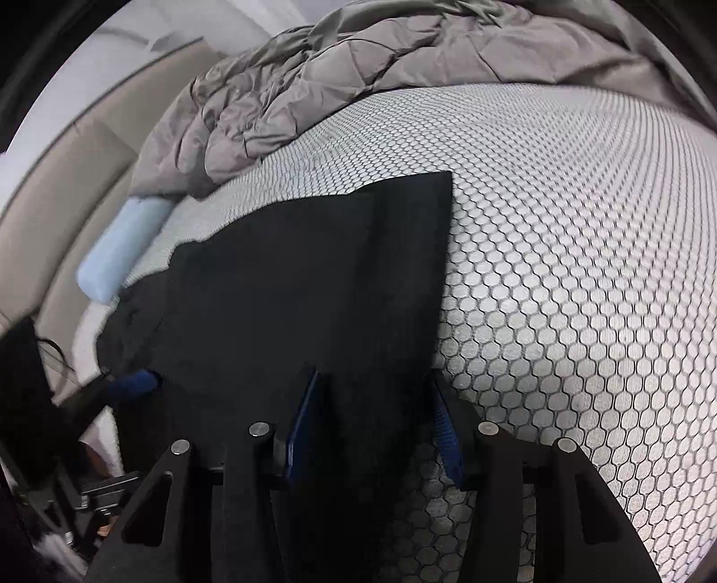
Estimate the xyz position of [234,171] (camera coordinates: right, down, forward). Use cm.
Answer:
(-30.5, -30.6, 51.4)

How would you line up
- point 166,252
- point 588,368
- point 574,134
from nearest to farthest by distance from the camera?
1. point 588,368
2. point 574,134
3. point 166,252

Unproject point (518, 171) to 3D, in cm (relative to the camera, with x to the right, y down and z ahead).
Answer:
(12.0, -11.1, 18.2)

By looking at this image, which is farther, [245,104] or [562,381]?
[245,104]

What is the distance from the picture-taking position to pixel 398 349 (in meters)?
0.130

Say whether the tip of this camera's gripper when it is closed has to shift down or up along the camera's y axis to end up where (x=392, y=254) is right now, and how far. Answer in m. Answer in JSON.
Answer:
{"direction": "up", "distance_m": 0.067}

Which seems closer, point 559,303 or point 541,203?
point 559,303

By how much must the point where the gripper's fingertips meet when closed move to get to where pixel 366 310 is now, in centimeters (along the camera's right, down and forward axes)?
(-0.3, -3.5, 1.4)

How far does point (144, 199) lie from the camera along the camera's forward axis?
26.14 inches

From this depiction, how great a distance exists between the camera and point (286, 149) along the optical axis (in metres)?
0.460

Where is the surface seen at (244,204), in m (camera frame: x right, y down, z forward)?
(-0.205, -0.168, 0.395)

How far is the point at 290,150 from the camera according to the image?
445mm

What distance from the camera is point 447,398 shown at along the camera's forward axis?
100 millimetres

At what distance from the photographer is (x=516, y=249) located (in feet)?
0.482

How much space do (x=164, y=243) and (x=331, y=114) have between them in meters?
0.509

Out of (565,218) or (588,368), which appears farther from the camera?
(565,218)

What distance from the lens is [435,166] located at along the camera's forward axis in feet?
0.748

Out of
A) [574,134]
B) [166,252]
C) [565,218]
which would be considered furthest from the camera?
[166,252]

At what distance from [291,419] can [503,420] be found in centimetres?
8.8

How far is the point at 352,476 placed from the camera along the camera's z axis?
4.16 inches

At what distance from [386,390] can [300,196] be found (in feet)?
0.896

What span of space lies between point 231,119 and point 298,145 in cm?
31.0

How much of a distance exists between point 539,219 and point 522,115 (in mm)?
194

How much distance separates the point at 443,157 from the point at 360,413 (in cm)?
23.5

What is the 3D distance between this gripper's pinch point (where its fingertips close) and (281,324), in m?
0.068

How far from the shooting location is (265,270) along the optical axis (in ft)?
0.603

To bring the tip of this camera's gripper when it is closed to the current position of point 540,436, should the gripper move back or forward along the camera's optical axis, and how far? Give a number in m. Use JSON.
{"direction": "back", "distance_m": 0.035}
